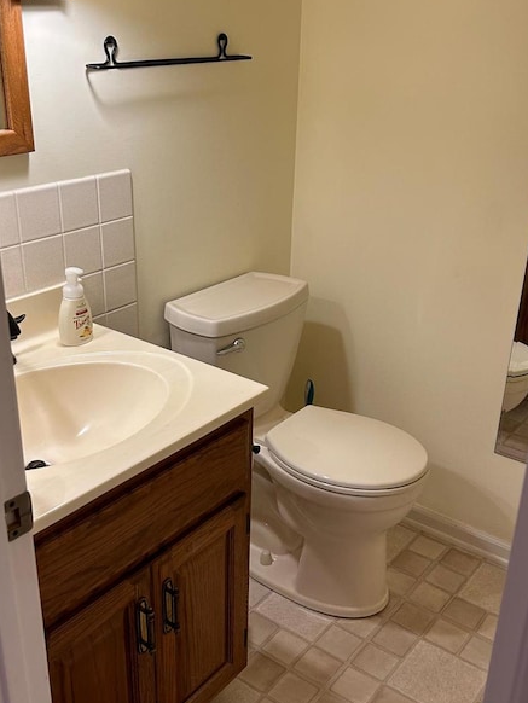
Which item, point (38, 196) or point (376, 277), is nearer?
point (38, 196)

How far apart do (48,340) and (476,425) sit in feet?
4.13

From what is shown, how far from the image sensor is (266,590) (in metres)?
2.25

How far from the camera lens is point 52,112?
1.67m

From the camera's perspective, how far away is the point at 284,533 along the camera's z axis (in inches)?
89.4

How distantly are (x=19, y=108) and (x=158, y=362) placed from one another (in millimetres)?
583

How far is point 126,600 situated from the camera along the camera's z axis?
139 centimetres

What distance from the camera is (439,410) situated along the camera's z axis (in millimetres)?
2370

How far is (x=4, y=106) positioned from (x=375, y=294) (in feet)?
4.06

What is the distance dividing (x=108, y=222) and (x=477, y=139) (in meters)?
0.99

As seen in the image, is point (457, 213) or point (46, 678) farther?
point (457, 213)

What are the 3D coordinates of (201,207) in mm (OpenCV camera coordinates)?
(-169, -389, 2112)

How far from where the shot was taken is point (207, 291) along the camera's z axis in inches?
85.0

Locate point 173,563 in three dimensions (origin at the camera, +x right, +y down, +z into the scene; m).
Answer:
(-0.17, 0.40, 1.48)

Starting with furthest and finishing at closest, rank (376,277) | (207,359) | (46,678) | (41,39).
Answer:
1. (376,277)
2. (207,359)
3. (41,39)
4. (46,678)

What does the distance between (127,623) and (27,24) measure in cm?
117

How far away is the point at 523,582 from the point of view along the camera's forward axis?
1.84ft

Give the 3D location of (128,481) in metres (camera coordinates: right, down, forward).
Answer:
(-0.23, 0.22, 1.32)

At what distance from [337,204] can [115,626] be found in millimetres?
1444

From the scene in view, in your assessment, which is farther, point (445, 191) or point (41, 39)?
point (445, 191)

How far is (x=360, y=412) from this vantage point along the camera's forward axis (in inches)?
101

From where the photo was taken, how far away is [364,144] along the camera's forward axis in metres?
2.27

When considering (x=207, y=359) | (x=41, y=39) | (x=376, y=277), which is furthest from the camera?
(x=376, y=277)
